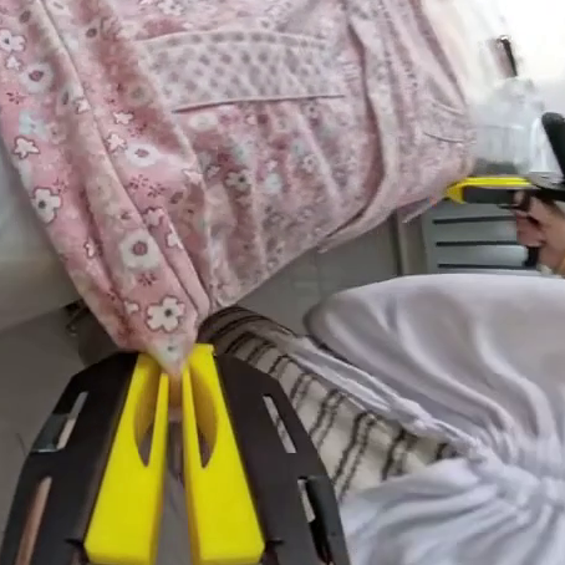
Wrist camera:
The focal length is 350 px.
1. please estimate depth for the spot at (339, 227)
about 345 mm
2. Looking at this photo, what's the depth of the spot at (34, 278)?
about 134 mm
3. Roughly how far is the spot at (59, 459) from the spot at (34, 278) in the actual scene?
about 108 mm
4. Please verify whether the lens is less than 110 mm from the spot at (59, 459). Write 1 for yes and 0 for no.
1
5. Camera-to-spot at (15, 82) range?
about 110 mm
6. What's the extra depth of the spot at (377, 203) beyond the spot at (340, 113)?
about 80 mm
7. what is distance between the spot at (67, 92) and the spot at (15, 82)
about 26 mm
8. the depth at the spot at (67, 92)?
about 120 mm
